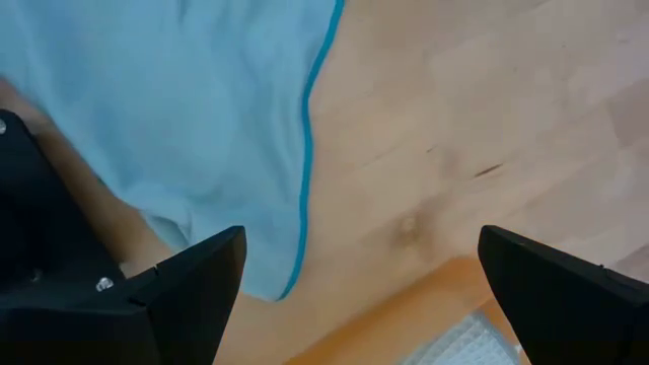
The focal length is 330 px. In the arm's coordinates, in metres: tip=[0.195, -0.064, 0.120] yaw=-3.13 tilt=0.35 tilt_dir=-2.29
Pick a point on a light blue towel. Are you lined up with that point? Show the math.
Light blue towel: pixel (167, 81)
Spot straight below the gripper: (300, 198)
Offset right in the picture: about -0.080 m
Offset up in the picture: about 0.074 m
Picture right, in the arm's axes = (cos(yaw), sin(yaw)) = (cos(-3.13), sin(-3.13)) = (-1.000, -0.012)
Picture up, in the arm's axes = (-sin(yaw), cos(yaw)) = (0.012, -1.000)
Move = offset right * picture right + offset up * picture up = -0.080 * (-1.000, -0.012) + 0.074 * (0.012, -1.000) = (0.081, -0.073) m
Target = tip + move = (0.195, -0.064) + (0.081, -0.073) = (0.276, -0.137) m
Distance to move = sqrt(0.081^2 + (-0.073)^2) = 0.109 m
Lined up (within 0.02 m)? 0.109 >= 0.02, so no
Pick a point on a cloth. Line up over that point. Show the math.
Cloth: pixel (472, 345)
Spot straight below the gripper: (300, 198)
Offset right in the picture: about 0.109 m
Offset up in the picture: about -0.098 m
Picture right, in the arm's axes = (cos(yaw), sin(yaw)) = (cos(-3.13), sin(-3.13)) = (-1.000, -0.012)
Picture up, in the arm's axes = (-sin(yaw), cos(yaw)) = (0.012, -1.000)
Move = offset right * picture right + offset up * picture up = 0.109 * (-1.000, -0.012) + (-0.098) * (0.012, -1.000) = (-0.110, 0.097) m
Target = tip + move = (0.195, -0.064) + (-0.110, 0.097) = (0.085, 0.033) m
Distance to move = sqrt((-0.110)^2 + 0.097^2) = 0.147 m
Lined up before the move (within 0.02 m)? 0.147 >= 0.02, so no
